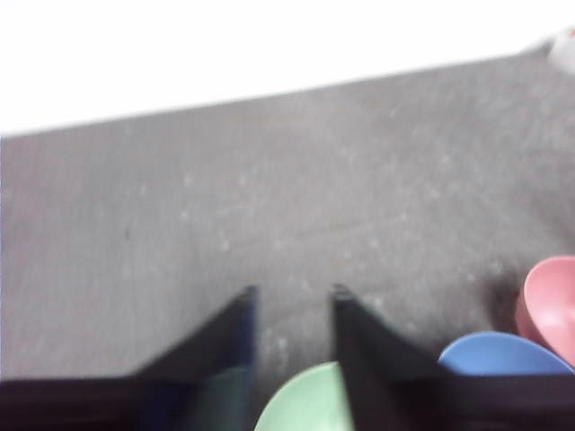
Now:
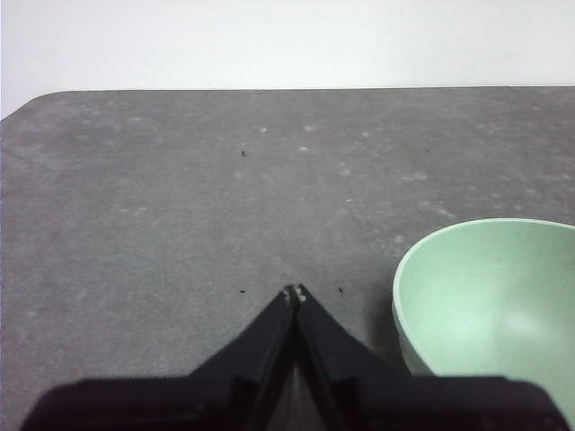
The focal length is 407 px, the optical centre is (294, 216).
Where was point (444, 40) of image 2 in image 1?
[307, 51]
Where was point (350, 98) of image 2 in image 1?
[226, 123]
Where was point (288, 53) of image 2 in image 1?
[155, 81]
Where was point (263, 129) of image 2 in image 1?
[144, 191]
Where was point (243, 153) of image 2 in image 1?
[126, 234]
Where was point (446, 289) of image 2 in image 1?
[295, 412]
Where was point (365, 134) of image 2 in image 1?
[241, 183]
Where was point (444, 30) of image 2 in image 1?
[306, 41]
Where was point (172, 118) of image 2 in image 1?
[45, 188]
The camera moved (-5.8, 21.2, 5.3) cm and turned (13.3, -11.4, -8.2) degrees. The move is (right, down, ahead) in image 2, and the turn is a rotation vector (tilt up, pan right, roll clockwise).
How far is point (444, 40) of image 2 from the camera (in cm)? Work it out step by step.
Same point in image 1: (307, 51)
Lens distortion: small
Corrected for the turn = (307, 51) rotated by (-13.3, 11.4, 8.2) degrees = (403, 159)
Shift in y = 159 − 40 = 119 px
Pixels from centre = 159 − 216 = -57 px
Depth = (focal length × move down − pixels from centre × move ahead) ÷ shift = (407 × 21.2 − (-57) × 5.3) ÷ 119 = (8628.4 − (-302.1)) ÷ 119 = 8930.5 ÷ 119 = 75.0 cm
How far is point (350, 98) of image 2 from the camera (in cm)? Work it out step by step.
Same point in image 1: (226, 123)
Lens distortion: small
Corrected for the turn = (226, 123) rotated by (-13.3, 11.4, 8.2) degrees = (315, 217)
Shift in y = 217 − 98 = 119 px
Pixels from centre = 217 − 216 = 1 px
Depth = (focal length × move down − pixels from centre × move ahead) ÷ shift = (407 × 21.2 − 1 × 5.3) ÷ 119 = (8628.4 − 5.3) ÷ 119 = 8623.1 ÷ 119 = 72.5 cm
